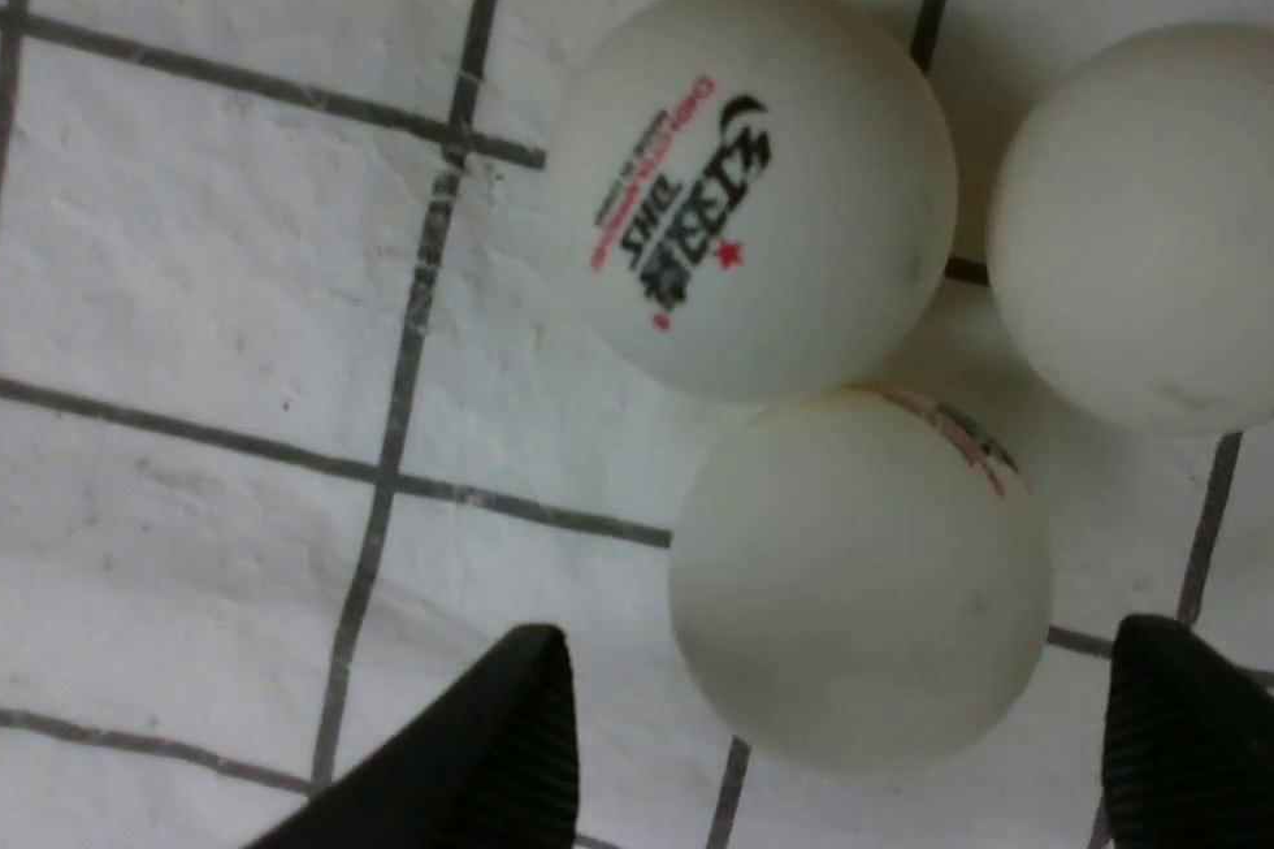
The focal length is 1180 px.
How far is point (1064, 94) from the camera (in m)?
0.113
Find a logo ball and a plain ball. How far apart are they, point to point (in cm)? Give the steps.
Logo ball: at (754, 187), depth ≈ 9.6 cm
Plain ball: at (1201, 226), depth ≈ 10.2 cm
Offset in the image plane ≈ 3.8 cm
Depth offset = 10.2 - 9.6 = 0.6 cm
Total distance = √(offset in the image plane² + depth offset²) = √(3.8² + 0.6²) = 3.8 cm
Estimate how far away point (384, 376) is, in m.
0.135
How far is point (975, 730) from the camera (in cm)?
11.2
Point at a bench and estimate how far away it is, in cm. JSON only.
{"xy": [206, 304], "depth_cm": 13.3}
